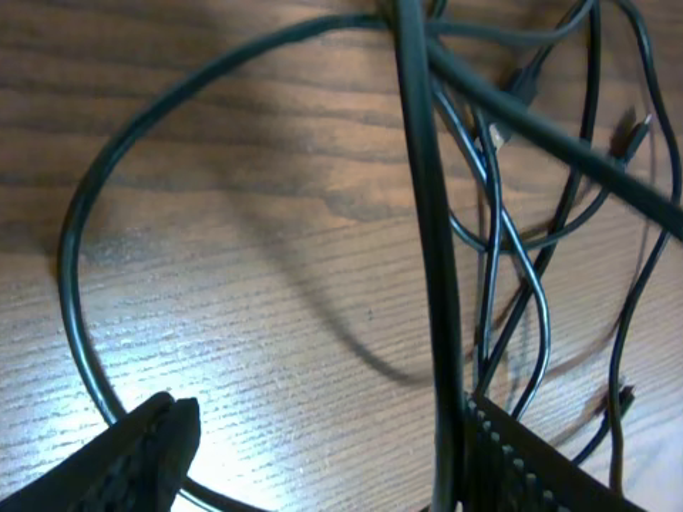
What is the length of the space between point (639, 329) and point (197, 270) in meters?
0.271

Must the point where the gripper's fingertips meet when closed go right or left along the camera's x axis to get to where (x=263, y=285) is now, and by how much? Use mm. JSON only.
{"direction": "left", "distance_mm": 21}

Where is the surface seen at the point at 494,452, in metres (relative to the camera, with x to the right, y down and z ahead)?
(0.025, 0.033, 0.077)

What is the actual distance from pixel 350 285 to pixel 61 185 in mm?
101

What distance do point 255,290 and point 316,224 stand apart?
3.2cm

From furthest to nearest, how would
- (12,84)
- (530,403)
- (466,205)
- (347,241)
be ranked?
(530,403) > (466,205) > (347,241) > (12,84)

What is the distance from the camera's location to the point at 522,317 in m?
0.230

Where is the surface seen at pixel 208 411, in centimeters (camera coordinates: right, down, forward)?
(-4.5, 5.2, 15.2)

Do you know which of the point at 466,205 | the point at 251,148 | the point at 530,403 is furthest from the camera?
the point at 530,403

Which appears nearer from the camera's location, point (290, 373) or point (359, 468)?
point (290, 373)

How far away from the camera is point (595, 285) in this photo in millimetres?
257

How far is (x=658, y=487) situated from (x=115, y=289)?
1.221 ft

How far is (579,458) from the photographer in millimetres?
269

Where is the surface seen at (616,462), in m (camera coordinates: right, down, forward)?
(0.169, 0.127, 0.289)

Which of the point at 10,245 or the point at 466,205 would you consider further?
the point at 466,205

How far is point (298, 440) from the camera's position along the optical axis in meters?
0.171

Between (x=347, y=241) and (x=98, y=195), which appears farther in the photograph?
(x=347, y=241)

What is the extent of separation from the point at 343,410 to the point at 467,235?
0.090m

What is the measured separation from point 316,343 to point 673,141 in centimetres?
25.1

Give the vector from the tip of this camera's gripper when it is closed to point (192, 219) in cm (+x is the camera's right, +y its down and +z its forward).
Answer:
(-4.1, -4.5, 4.7)

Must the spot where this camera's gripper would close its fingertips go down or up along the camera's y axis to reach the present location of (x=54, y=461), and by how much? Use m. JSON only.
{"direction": "down", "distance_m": 0.026}

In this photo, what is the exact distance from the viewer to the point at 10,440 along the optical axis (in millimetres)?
123

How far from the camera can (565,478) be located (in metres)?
0.062

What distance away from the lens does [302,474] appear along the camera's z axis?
0.174 metres

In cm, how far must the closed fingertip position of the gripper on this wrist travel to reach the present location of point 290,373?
7.3

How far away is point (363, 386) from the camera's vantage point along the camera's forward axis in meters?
0.184

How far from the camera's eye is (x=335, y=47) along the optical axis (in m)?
0.161
